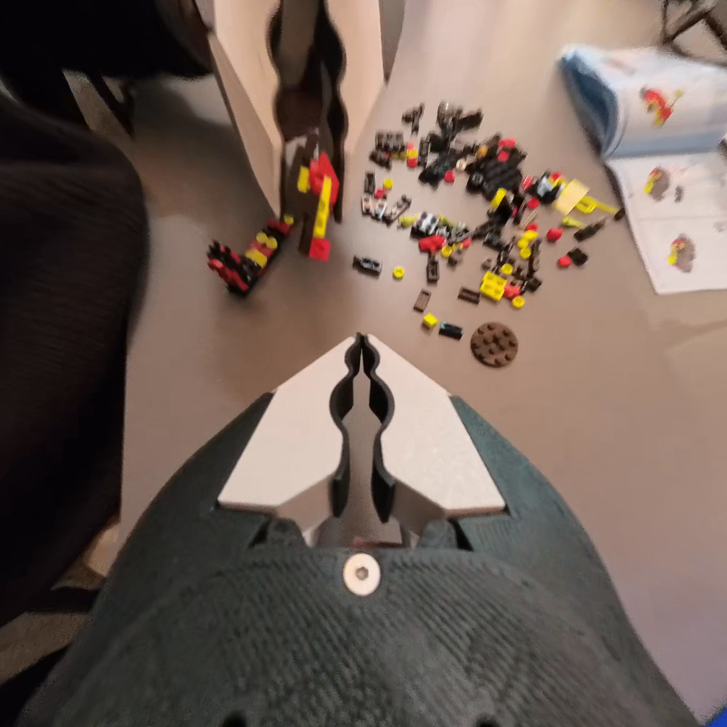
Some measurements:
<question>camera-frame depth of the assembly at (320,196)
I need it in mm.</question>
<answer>127 millimetres</answer>
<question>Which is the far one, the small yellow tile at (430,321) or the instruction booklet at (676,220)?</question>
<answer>the instruction booklet</answer>
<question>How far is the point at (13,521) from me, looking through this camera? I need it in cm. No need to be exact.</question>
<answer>17 centimetres</answer>
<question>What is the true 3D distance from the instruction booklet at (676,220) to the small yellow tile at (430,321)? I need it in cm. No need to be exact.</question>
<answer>23 centimetres</answer>
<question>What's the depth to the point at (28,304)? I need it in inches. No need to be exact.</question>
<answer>6 inches</answer>
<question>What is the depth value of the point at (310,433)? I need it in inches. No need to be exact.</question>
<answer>3 inches</answer>
